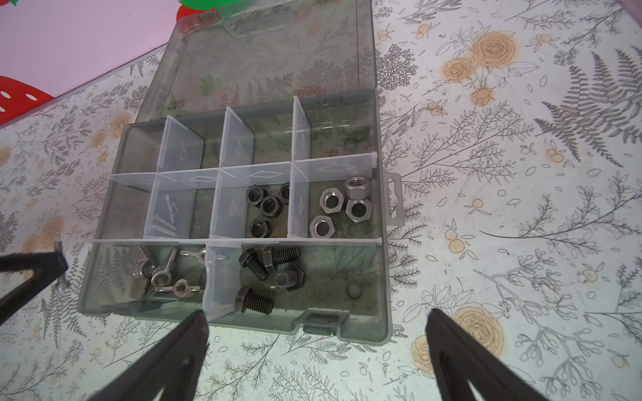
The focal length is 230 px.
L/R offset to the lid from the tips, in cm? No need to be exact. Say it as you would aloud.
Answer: Left ten centimetres.
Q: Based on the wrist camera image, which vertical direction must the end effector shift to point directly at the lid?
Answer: Up.
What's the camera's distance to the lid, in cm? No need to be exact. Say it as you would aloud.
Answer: Thirty-three centimetres.
